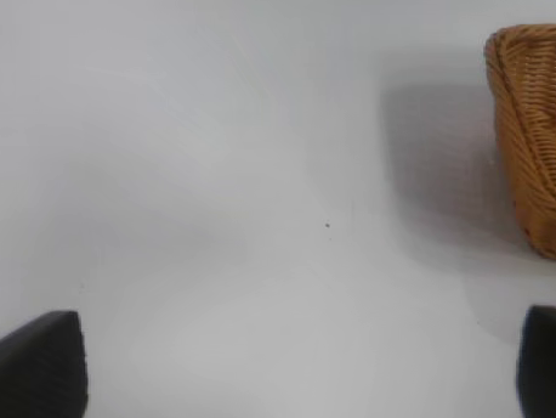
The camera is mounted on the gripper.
- Which is closest to the camera between point x=114, y=4 and point x=338, y=382?
- Point x=338, y=382 is closest.
- Which is closest to the camera between point x=11, y=158 and point x=358, y=62?
- Point x=11, y=158 is closest.
- Which is closest to the camera between point x=228, y=318 and point x=336, y=126?
- Point x=228, y=318 is closest.
- Please report the distance between the lens and point x=294, y=406.
- 14.4 inches from the camera.
- Now find how far point x=11, y=158 is from point x=338, y=382.
- Estimated: 12.0 inches.
- From point x=358, y=62, how far is point x=228, y=318?
- About 11.6 inches apart.
